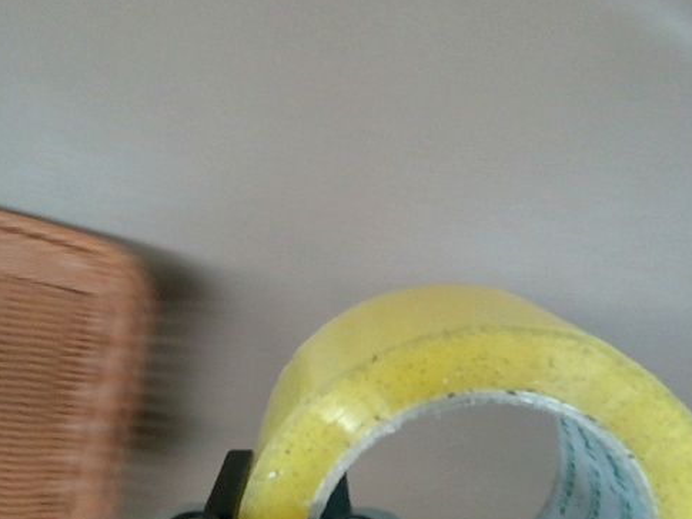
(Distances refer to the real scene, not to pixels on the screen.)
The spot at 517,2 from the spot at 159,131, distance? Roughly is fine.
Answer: 23 centimeters
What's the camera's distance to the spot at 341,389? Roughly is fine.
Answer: 11 centimeters
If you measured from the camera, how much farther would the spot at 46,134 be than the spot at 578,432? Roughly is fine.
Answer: 17 centimeters
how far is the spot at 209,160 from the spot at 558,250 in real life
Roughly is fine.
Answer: 23 centimeters
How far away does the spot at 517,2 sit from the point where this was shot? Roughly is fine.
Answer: 36 centimeters
